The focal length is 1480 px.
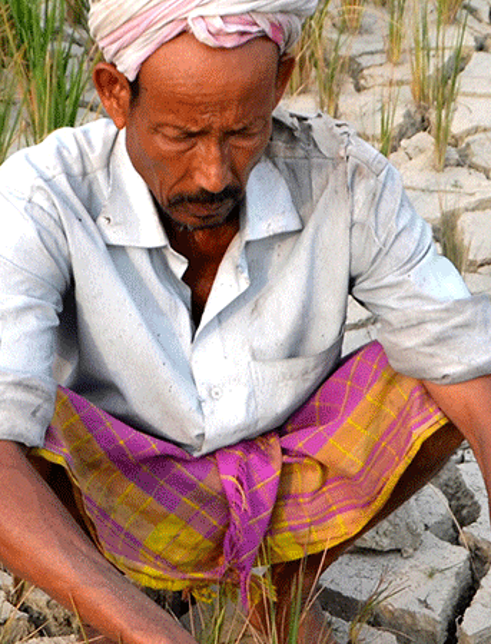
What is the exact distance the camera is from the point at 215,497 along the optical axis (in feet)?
7.54

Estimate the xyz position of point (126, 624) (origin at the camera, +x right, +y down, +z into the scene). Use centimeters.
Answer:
(-15, 37, 180)

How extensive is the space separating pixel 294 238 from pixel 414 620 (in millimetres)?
781

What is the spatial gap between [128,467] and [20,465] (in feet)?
1.02

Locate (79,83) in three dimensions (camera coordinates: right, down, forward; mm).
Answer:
(-359, -515, 3237)

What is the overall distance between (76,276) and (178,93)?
1.14ft

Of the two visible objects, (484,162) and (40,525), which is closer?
(40,525)

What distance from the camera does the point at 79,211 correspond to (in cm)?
215

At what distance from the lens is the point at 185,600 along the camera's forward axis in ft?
8.71

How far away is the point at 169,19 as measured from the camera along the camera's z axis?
1951mm

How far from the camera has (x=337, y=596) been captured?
2670mm

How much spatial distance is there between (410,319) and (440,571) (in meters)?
0.71

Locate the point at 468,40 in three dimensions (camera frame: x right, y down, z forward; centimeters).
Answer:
(67, -85, 451)

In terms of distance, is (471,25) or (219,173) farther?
(471,25)

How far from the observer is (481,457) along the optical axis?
213 centimetres

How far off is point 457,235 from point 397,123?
0.61m

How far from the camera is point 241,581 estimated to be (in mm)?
2327

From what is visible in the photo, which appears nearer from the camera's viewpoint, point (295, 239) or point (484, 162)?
point (295, 239)

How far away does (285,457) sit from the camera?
237cm

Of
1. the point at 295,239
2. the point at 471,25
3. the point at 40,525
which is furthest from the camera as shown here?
the point at 471,25

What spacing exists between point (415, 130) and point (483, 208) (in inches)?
16.6

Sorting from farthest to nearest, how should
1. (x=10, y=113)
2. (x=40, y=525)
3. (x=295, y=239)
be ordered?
1. (x=10, y=113)
2. (x=295, y=239)
3. (x=40, y=525)

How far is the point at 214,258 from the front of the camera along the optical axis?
228 centimetres
